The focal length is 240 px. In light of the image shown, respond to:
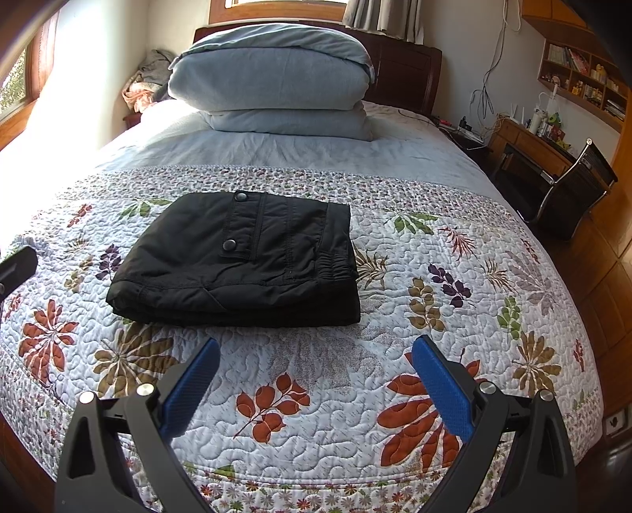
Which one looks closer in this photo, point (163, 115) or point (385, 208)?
point (385, 208)

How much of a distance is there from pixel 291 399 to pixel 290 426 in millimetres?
31

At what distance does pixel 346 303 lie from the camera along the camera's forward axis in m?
0.279

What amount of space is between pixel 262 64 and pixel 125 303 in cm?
75.9

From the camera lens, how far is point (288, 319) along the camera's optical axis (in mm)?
275

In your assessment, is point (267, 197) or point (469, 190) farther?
point (469, 190)

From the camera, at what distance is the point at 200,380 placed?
8.3 centimetres

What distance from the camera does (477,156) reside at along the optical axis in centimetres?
123.0

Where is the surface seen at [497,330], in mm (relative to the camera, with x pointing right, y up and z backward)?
(285, -97, -296)

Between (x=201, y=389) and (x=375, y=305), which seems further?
(x=375, y=305)

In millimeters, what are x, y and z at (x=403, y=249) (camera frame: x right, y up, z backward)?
(149, 34, -398)

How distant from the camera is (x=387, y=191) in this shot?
53.7 cm

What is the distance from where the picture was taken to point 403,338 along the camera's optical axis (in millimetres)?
289

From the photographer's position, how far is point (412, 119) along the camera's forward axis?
43.58 inches

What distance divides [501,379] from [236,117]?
98.2 cm

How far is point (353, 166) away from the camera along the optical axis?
623mm

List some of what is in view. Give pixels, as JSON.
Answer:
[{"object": "chair", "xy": [573, 186]}, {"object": "desk", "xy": [529, 146]}]

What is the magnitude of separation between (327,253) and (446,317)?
7.78 inches
